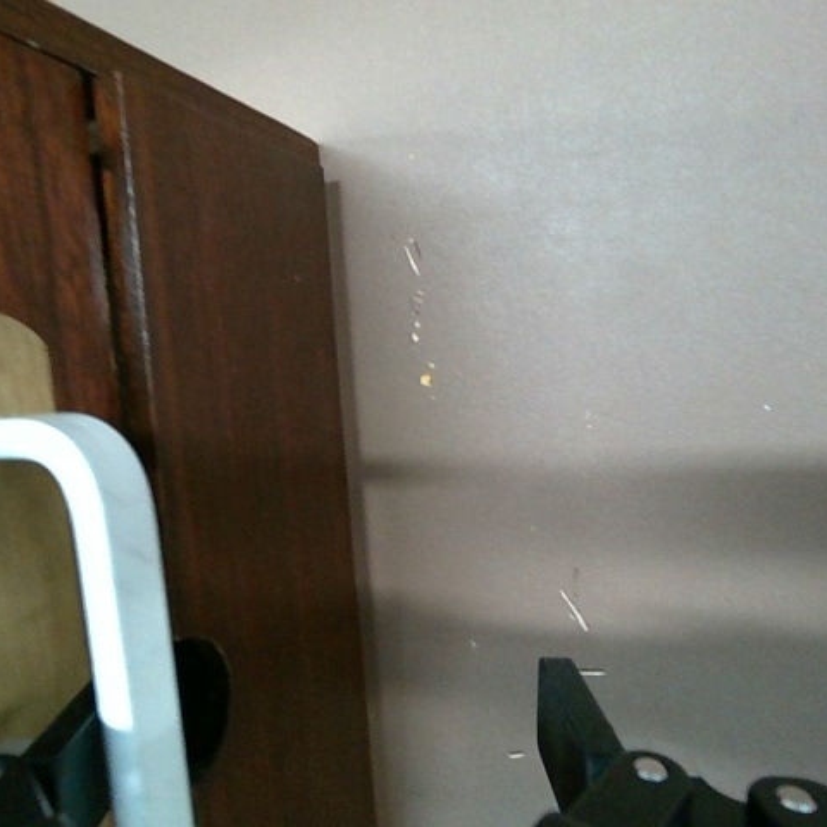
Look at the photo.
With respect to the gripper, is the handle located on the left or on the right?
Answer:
left
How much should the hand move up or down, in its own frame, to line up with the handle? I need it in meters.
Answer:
up: 0.06
